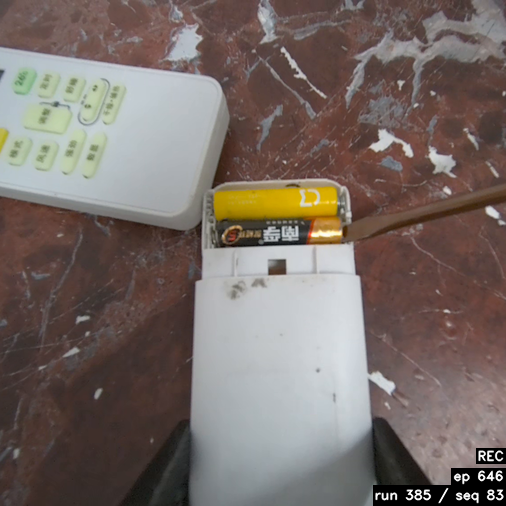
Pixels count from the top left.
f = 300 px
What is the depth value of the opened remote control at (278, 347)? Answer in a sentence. The camera is 87 mm from the opened remote control at (278, 347).
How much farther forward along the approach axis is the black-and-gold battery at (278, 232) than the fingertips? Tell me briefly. Looks like 32 mm.
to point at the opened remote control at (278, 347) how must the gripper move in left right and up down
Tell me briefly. Approximately 2 mm left and 29 mm up.
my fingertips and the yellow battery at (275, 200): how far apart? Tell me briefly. Roughly 72 mm.
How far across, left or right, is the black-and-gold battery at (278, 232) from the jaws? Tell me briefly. From here, 2 mm left.
